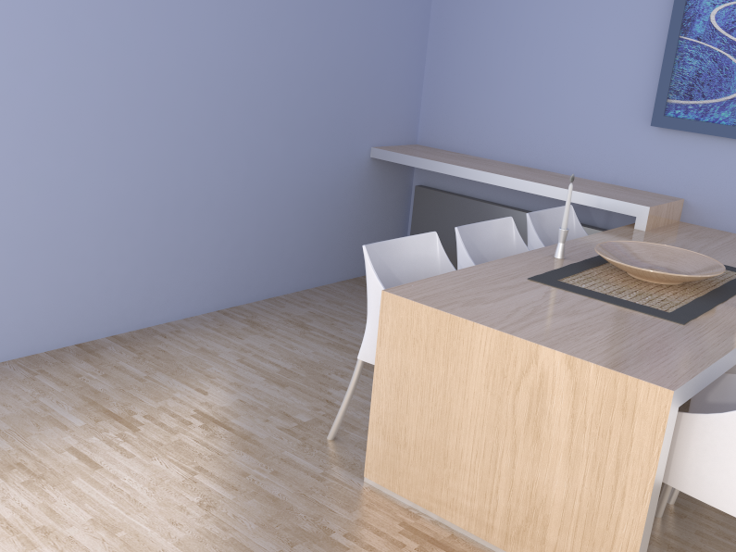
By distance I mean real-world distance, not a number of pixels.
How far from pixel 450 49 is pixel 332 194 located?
119 centimetres

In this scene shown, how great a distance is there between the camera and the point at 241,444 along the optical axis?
3105 millimetres

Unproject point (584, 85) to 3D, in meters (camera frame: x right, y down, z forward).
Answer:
(1.22, -1.07, 4.60)

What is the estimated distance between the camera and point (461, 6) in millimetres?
5055

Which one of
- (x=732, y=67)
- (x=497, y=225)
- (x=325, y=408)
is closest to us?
(x=325, y=408)

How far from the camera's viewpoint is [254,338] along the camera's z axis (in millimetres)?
4148

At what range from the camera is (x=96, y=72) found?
143 inches

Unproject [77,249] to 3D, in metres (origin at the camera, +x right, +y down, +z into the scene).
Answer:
(-1.31, -0.12, 3.77)

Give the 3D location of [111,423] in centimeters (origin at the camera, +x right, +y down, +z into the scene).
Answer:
(-98, 57, 318)

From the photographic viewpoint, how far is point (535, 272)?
10.1 feet

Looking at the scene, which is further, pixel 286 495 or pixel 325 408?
pixel 325 408

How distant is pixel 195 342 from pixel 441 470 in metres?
1.77

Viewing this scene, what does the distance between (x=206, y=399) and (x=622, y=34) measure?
2.90 meters

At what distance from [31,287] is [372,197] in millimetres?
2257

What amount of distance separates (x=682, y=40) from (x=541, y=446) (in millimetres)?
2672

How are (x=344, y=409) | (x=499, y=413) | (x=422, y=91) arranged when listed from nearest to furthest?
(x=499, y=413) → (x=344, y=409) → (x=422, y=91)

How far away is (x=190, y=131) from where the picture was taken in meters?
4.07

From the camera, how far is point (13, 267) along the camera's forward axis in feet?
11.7

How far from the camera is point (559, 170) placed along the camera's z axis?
15.7 feet

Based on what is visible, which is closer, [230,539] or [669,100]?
[230,539]

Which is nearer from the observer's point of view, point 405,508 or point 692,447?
point 692,447

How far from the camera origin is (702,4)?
4.05 metres

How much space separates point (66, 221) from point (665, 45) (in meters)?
3.10
